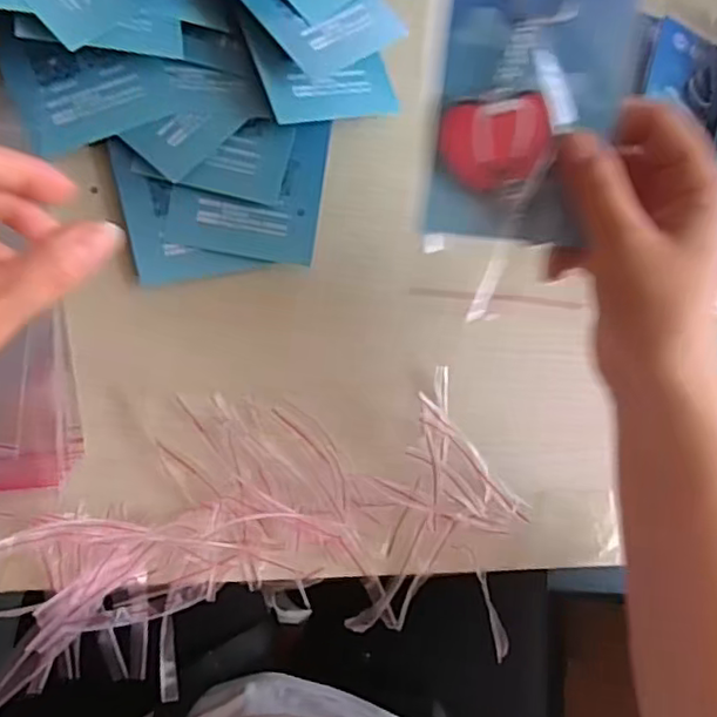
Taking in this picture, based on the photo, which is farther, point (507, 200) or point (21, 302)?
point (507, 200)

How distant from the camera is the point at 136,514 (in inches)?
13.98

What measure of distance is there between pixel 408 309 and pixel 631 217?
139 millimetres

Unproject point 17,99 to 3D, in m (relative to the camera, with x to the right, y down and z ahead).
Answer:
(-0.180, -0.134, 0.395)

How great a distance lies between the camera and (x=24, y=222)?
0.308 meters

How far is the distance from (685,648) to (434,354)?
19.2 centimetres

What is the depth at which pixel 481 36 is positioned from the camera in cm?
31.4

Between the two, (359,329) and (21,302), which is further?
(359,329)

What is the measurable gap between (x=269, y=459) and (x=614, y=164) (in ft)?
0.703

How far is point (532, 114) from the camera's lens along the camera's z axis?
1.041 feet

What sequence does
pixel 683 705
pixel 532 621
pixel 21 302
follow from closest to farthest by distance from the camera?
pixel 21 302 → pixel 683 705 → pixel 532 621

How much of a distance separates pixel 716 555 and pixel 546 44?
229mm

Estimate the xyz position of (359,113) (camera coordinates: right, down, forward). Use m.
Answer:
(0.001, -0.136, 0.422)

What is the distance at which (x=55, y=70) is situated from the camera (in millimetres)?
397

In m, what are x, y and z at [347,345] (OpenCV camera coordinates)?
(-0.006, -0.006, 0.396)

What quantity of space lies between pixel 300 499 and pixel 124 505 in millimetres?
89

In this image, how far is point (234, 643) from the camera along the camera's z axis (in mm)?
510

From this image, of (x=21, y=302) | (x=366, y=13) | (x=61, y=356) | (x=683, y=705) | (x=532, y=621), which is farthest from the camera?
(x=532, y=621)

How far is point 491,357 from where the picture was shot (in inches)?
15.97

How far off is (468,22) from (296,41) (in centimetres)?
12.2

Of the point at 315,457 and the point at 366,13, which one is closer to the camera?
the point at 315,457

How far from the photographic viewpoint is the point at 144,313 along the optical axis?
1.256 ft

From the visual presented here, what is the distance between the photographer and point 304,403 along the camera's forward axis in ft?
1.269
